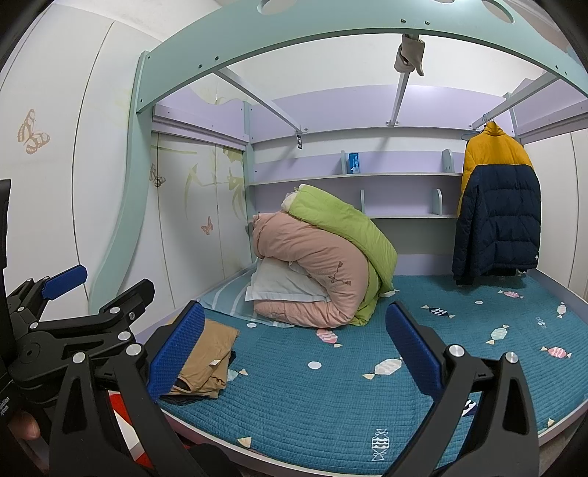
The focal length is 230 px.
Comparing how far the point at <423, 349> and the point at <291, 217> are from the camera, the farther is the point at <291, 217>.
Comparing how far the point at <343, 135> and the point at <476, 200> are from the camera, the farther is the point at <343, 135>.
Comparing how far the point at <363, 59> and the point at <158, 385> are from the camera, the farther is the point at <363, 59>.
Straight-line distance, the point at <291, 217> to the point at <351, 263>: 31.3 cm.
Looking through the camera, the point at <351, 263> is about 84.8 cm away.
